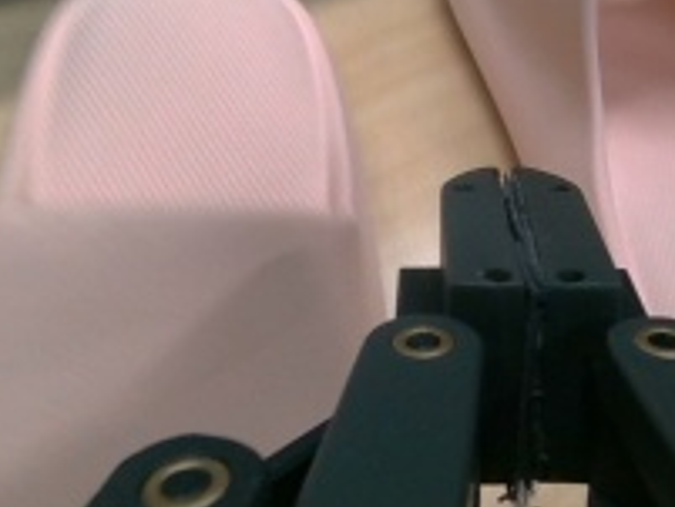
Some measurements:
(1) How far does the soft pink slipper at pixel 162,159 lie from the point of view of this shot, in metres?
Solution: Close to 0.20 m.
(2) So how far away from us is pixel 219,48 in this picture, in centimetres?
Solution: Somewhere near 22 cm.
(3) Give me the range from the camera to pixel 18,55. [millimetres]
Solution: Maybe 244 mm.
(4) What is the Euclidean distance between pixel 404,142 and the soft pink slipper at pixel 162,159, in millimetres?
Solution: About 75 mm apart.
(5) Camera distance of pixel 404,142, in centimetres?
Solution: Estimated at 23 cm.
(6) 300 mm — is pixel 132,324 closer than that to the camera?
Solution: yes
